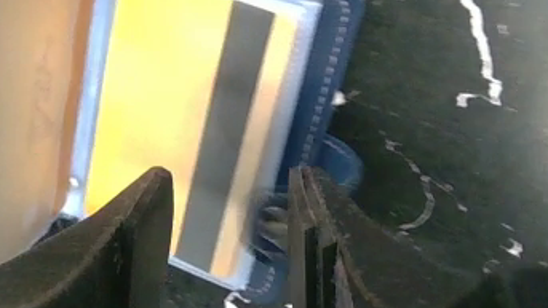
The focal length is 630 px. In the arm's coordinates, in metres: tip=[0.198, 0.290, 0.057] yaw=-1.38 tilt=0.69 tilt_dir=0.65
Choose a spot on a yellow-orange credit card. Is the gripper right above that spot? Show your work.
Yellow-orange credit card: pixel (170, 126)
Going straight down, the gripper lands at: (268, 140)
Offset right in the image ≈ -0.030 m
Offset up in the image ≈ 0.001 m
Image right, in the arm's axes = (cos(yaw), sin(yaw)) = (cos(-1.38), sin(-1.38)) = (0.190, -0.982)
Image up, in the arm's axes = (-sin(yaw), cos(yaw)) = (0.982, 0.190)
Move = offset right · image right + offset up · image up = -0.030 · (0.190, -0.982) + 0.001 · (0.982, 0.190) = (-0.005, 0.030) m
Goal = tip + move = (0.198, 0.290) + (-0.005, 0.030) = (0.193, 0.320) m
Distance to move = √((-0.005)² + 0.030²) = 0.030 m
Lined up (within 0.02 m)? 0.030 ≥ 0.02, so no
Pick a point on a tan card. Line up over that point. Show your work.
Tan card: pixel (37, 93)
Going straight down, the gripper lands at: (268, 140)
Offset right in the image ≈ -0.055 m
Offset up in the image ≈ 0.016 m
Image right, in the arm's axes = (cos(yaw), sin(yaw)) = (cos(-1.38), sin(-1.38)) = (0.190, -0.982)
Image up, in the arm's axes = (-sin(yaw), cos(yaw)) = (0.982, 0.190)
Move = offset right · image right + offset up · image up = -0.055 · (0.190, -0.982) + 0.016 · (0.982, 0.190) = (0.005, 0.057) m
Goal = tip + move = (0.198, 0.290) + (0.005, 0.057) = (0.203, 0.347) m
Distance to move = √(0.005² + 0.057²) = 0.057 m
Lined up to begin with (within 0.02 m)? 0.057 ≥ 0.02, so no
